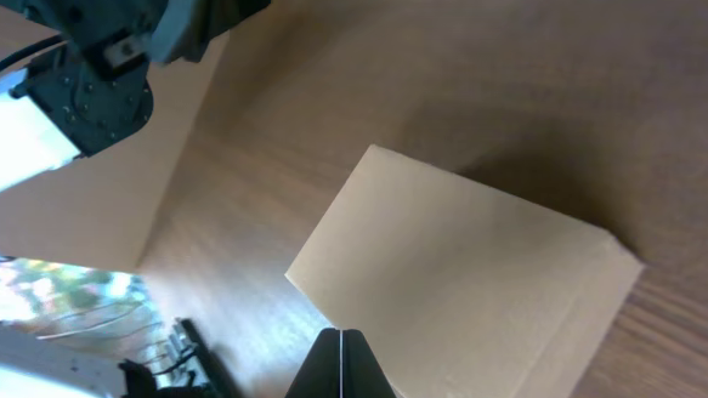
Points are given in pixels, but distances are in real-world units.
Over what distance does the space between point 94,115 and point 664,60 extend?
40.9 centimetres

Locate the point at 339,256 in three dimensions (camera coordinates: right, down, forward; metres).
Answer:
(-0.012, 0.047, 0.321)

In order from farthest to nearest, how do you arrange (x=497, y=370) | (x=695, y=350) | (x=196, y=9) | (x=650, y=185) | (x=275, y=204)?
(x=275, y=204) → (x=650, y=185) → (x=695, y=350) → (x=497, y=370) → (x=196, y=9)

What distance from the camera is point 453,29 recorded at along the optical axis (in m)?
0.447

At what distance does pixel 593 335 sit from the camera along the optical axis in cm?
25.2

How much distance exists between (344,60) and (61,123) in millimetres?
404

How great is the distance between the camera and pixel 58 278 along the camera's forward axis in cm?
233.8

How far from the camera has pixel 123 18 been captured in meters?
0.184

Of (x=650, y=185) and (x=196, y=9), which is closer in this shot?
(x=196, y=9)

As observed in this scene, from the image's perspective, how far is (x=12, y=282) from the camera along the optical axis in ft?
7.262

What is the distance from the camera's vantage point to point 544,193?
12.95 inches

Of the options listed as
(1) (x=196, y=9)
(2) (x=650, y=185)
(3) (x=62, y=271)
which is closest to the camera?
(1) (x=196, y=9)

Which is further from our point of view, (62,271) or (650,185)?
(62,271)

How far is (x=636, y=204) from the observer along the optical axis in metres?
0.283

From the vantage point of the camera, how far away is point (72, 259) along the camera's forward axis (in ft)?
2.938

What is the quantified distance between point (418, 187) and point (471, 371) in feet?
0.418

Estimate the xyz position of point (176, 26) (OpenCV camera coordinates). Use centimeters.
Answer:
(-6.7, -6.5, 14.6)

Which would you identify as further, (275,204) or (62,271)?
(62,271)

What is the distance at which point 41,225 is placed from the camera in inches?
32.96

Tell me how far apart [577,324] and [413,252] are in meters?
0.104

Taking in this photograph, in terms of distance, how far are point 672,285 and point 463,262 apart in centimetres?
13.8

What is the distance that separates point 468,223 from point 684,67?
0.657 ft

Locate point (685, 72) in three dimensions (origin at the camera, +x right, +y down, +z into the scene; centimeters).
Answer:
(23.6, -9.0, 28.6)
